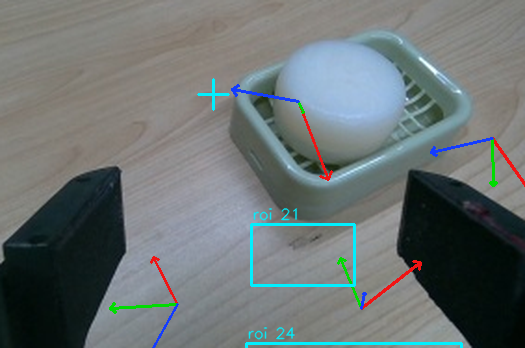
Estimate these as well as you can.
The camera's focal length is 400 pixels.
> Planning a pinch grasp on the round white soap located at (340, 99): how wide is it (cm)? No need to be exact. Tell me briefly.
Roughly 6 cm.
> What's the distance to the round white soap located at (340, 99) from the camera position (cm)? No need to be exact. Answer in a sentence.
I'd estimate 19 cm.
